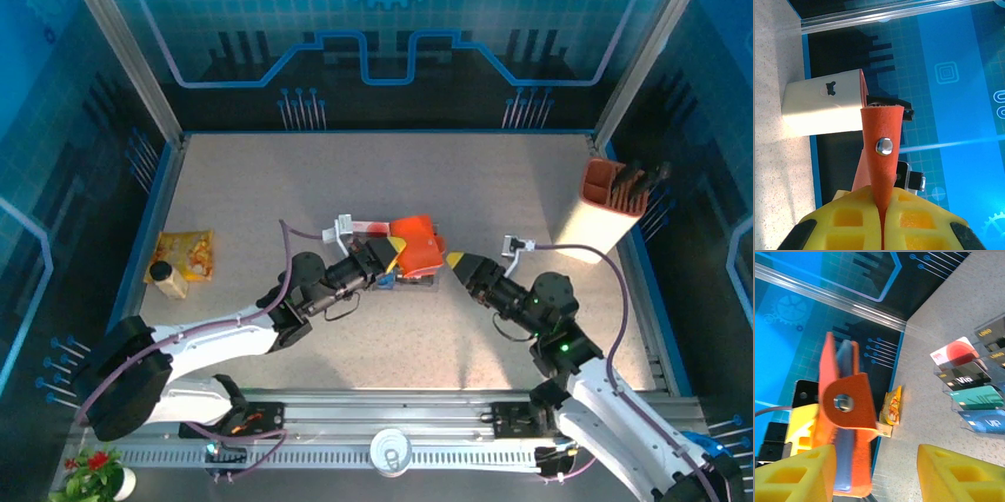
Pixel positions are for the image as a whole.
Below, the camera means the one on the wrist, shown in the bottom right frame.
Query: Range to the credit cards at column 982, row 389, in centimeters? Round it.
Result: 27 centimeters
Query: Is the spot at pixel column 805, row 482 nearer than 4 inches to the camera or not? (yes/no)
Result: yes
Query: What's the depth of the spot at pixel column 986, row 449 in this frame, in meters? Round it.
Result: 0.31 meters
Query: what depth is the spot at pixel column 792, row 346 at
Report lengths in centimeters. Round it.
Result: 82 centimeters
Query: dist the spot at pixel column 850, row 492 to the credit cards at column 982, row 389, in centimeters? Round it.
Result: 22 centimeters
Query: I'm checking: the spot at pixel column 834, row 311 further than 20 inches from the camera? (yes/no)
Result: yes
